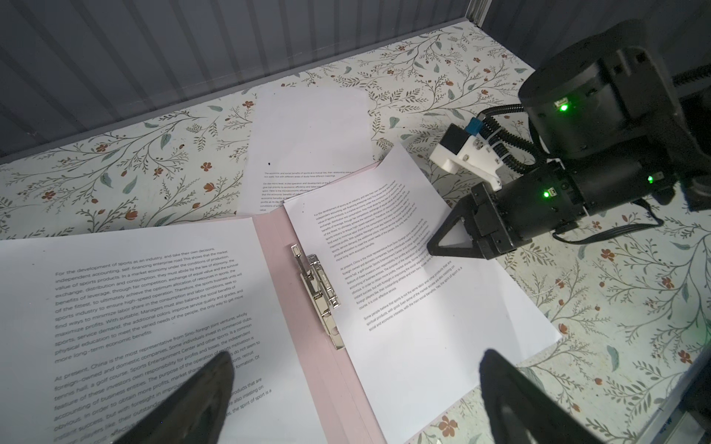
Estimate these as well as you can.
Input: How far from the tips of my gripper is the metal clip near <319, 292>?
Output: Something like 0.222 metres.
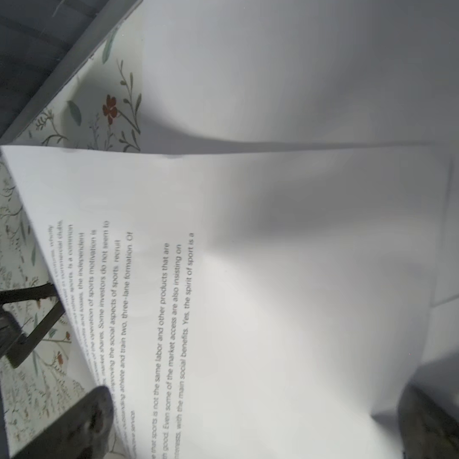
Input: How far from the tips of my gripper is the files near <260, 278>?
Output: Something like 0.044 metres.
